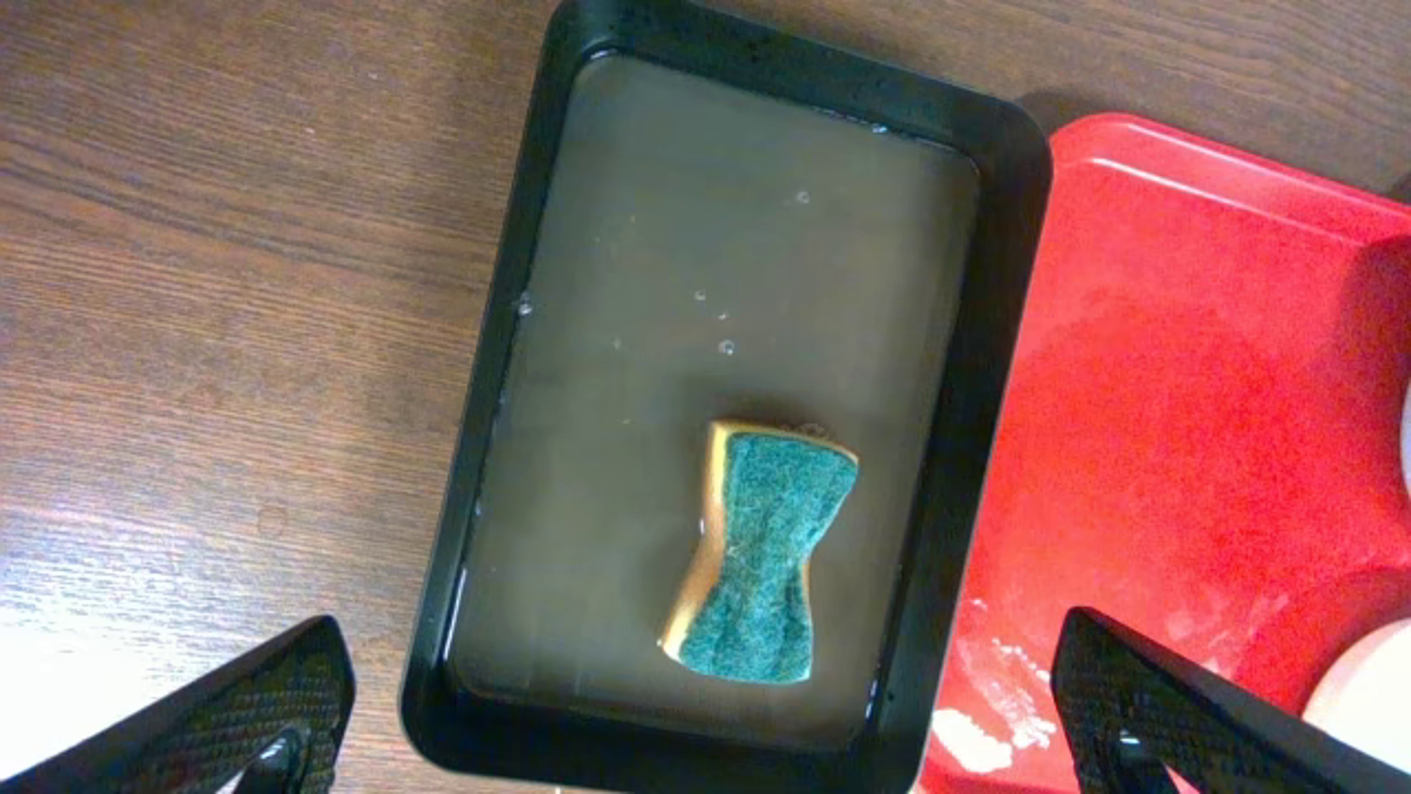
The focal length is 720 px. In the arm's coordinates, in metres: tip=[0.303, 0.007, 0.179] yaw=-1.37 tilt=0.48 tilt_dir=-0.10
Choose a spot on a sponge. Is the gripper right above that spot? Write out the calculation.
Sponge: pixel (781, 475)
Going straight down, the gripper lands at: (633, 483)
Gap right in the picture ≈ 0.051 m
Gap up in the picture ≈ 0.006 m
Picture right, in the arm's axes = (cos(yaw), sin(yaw)) = (cos(-1.37), sin(-1.37)) = (0.199, -0.980)
Picture up, in the arm's axes = (-sin(yaw), cos(yaw)) = (0.980, 0.199)
Move = gap right × picture right + gap up × picture up = 0.051 × (0.199, -0.980) + 0.006 × (0.980, 0.199) = (0.016, -0.049) m
Target = tip + move = (0.303, 0.007) + (0.016, -0.049) = (0.319, -0.042) m
Distance to move = √(0.016² + (-0.049)²) = 0.052 m
Lined up (within 0.02 m)? 0.052 ≥ 0.02, so no
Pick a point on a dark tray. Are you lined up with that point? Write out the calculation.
Dark tray: pixel (481, 735)
Going straight down, the gripper lands at: (633, 483)
Gap right in the picture ≈ -0.055 m
Gap up in the picture ≈ -0.088 m
Picture right, in the arm's axes = (cos(yaw), sin(yaw)) = (cos(-1.37), sin(-1.37)) = (0.199, -0.980)
Picture up, in the arm's axes = (-sin(yaw), cos(yaw)) = (0.980, 0.199)
Move = gap right × picture right + gap up × picture up = -0.055 × (0.199, -0.980) + (-0.088) × (0.980, 0.199) = (-0.097, 0.036) m
Target = tip + move = (0.303, 0.007) + (-0.097, 0.036) = (0.206, 0.043) m
Distance to move = √((-0.097)² + 0.036²) = 0.103 m
Lined up (within 0.02 m)? 0.103 ≥ 0.02, so no
